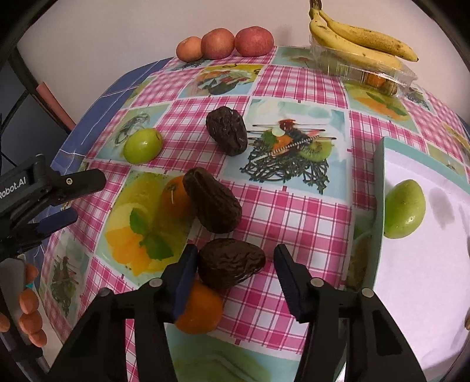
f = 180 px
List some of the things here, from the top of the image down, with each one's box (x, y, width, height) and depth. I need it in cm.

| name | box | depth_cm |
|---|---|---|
| green fruit | [316, 51, 33, 26] | 18.2 |
| green fruit | [123, 128, 40, 36] | 16.7 |
| green fruit | [299, 141, 34, 21] | 15.3 |
| orange tangerine | [161, 176, 32, 42] | 12.9 |
| orange tangerine | [175, 280, 48, 54] | 9.1 |

